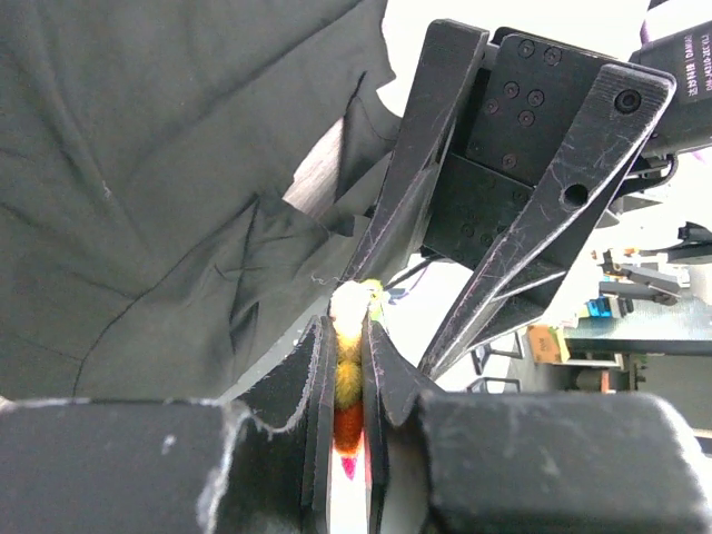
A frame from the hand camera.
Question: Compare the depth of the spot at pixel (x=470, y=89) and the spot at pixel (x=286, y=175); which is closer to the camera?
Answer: Between the spot at pixel (x=470, y=89) and the spot at pixel (x=286, y=175), the lens is nearest to the spot at pixel (x=470, y=89).

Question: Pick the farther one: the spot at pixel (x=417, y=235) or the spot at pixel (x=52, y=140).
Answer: Of the spot at pixel (x=417, y=235) and the spot at pixel (x=52, y=140), the one with the larger depth is the spot at pixel (x=52, y=140).

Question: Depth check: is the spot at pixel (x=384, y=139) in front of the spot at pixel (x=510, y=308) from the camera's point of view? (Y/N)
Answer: N.

